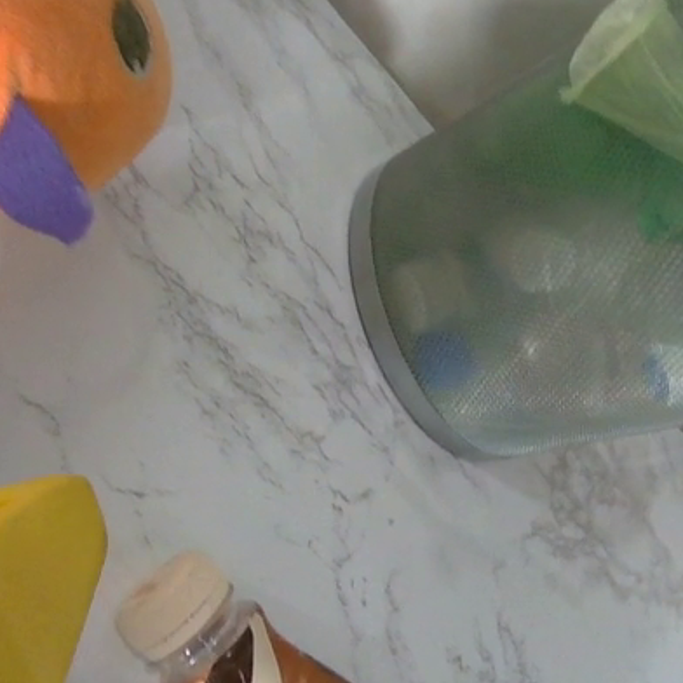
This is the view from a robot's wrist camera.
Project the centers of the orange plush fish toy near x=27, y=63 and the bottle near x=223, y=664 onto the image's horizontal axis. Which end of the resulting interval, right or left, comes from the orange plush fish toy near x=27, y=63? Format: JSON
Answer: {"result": "left"}
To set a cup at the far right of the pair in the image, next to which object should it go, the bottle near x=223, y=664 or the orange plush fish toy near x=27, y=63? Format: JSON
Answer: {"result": "the bottle"}
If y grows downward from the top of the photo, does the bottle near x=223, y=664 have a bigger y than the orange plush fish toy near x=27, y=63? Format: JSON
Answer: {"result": "yes"}
